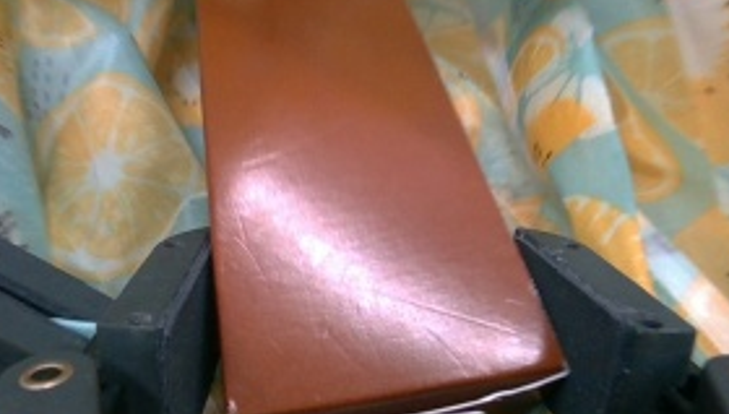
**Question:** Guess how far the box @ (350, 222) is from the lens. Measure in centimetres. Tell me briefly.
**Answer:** From the lens, the box @ (350, 222) is about 8.6 cm away.

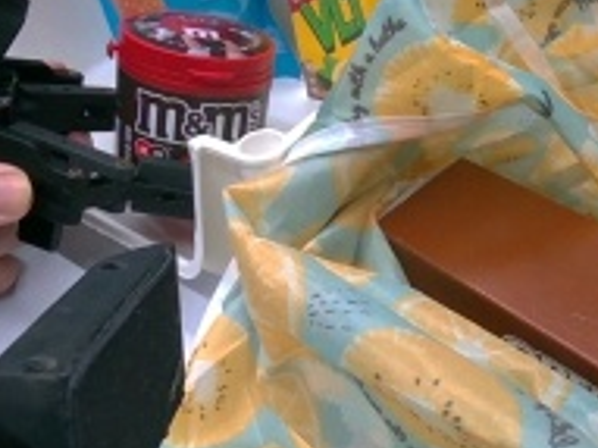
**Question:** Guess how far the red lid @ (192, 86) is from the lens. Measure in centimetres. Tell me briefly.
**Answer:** From the lens, the red lid @ (192, 86) is about 27.7 cm away.

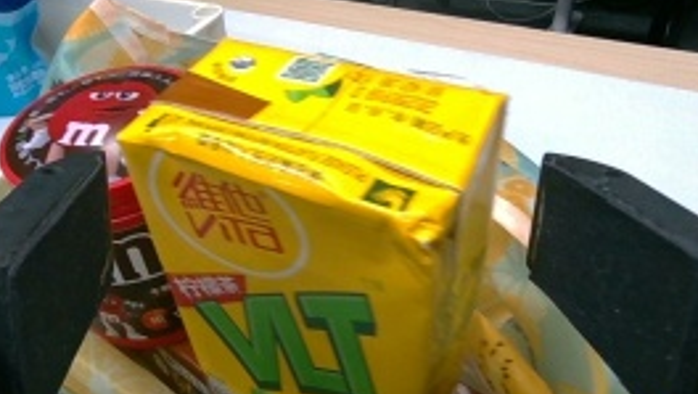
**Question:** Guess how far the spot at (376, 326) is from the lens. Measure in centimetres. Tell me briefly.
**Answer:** From the lens, the spot at (376, 326) is about 10.7 cm away.

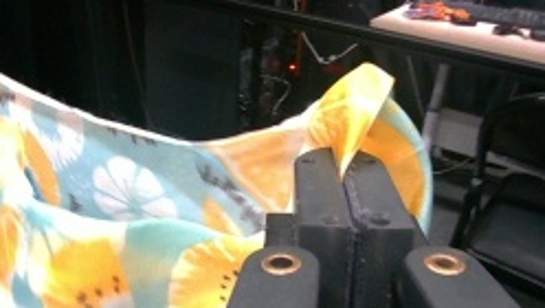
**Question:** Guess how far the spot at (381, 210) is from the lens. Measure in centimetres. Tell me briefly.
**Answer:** From the lens, the spot at (381, 210) is about 8.3 cm away.

